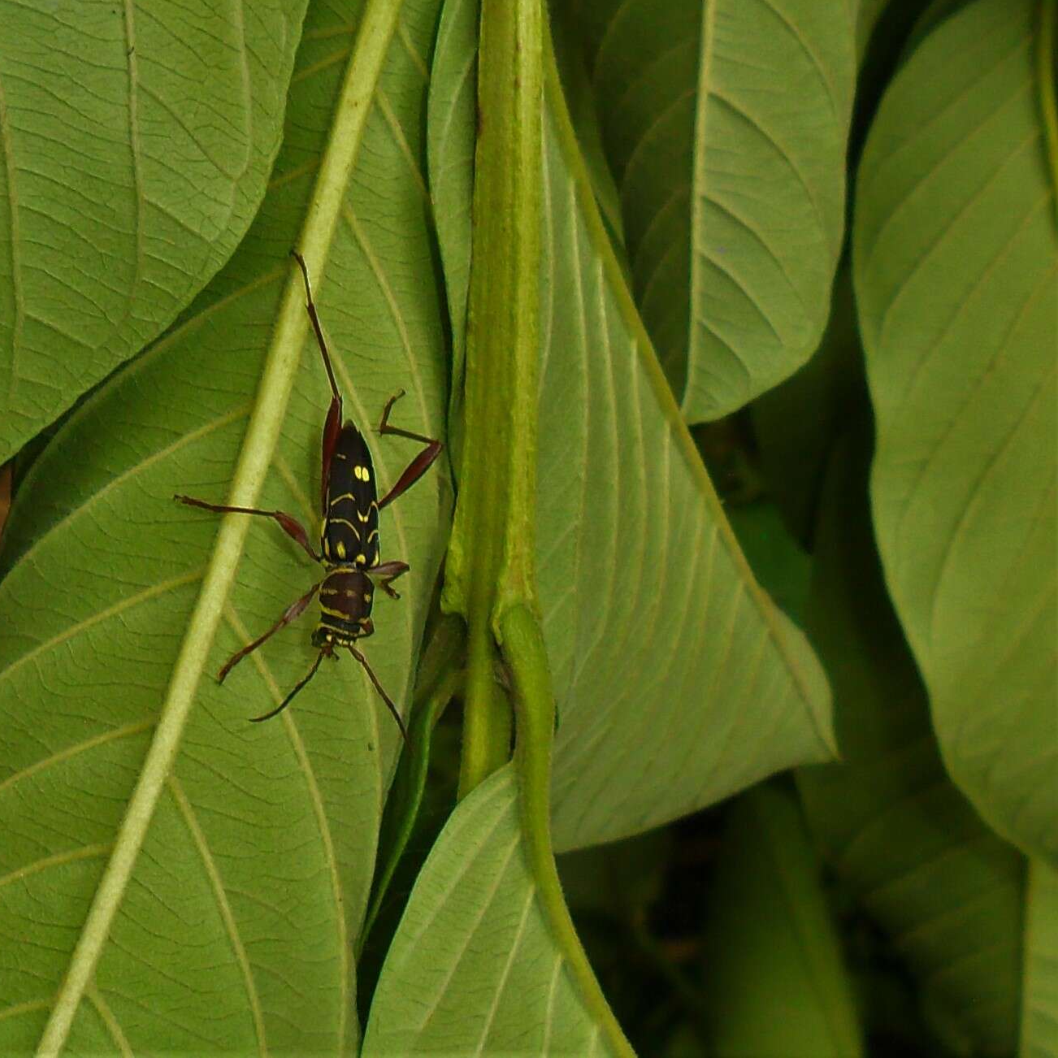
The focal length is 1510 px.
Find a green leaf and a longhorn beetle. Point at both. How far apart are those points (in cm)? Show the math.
Green leaf: at (641, 571), depth ≈ 10.2 cm
Longhorn beetle: at (339, 531), depth ≈ 9.6 cm
Offset across the image ≈ 2.1 cm
Depth offset = 10.2 − 9.6 = 0.6 cm
Total distance = √(offset across the image² + depth offset²) = √(2.1² + 0.6²) = 2.2 cm
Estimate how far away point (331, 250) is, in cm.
8.8
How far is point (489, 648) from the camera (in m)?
0.090
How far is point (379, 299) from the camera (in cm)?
9.0
